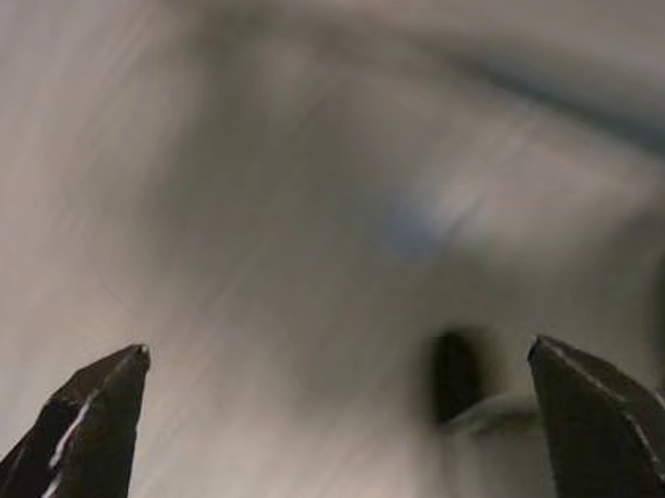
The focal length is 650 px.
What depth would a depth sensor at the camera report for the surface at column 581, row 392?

approx. 3.8 inches

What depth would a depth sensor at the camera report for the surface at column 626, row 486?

approx. 3.3 inches

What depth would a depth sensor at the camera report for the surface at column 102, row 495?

approx. 3.4 inches

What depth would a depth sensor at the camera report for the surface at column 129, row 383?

approx. 4.0 inches

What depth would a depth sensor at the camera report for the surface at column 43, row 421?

approx. 3.2 inches

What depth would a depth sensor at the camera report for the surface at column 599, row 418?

approx. 3.6 inches

